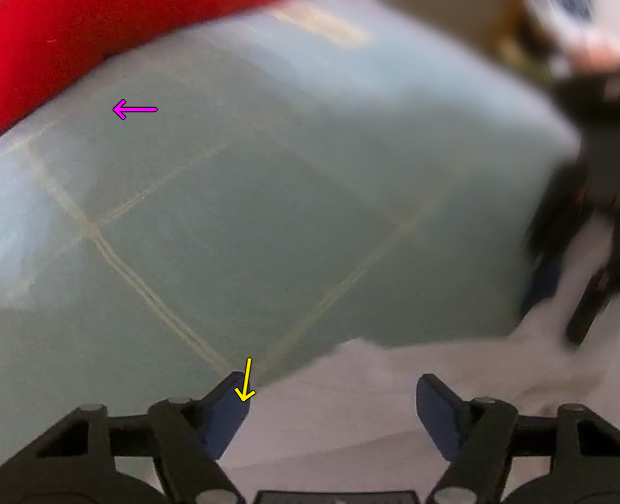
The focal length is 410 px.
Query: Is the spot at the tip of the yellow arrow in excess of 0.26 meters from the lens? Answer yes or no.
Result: No.
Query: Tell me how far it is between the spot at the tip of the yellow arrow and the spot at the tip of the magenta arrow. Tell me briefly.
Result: About 0.292 meters apart.
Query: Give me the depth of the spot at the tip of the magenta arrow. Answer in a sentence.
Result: The camera is 0.311 meters from the spot at the tip of the magenta arrow.
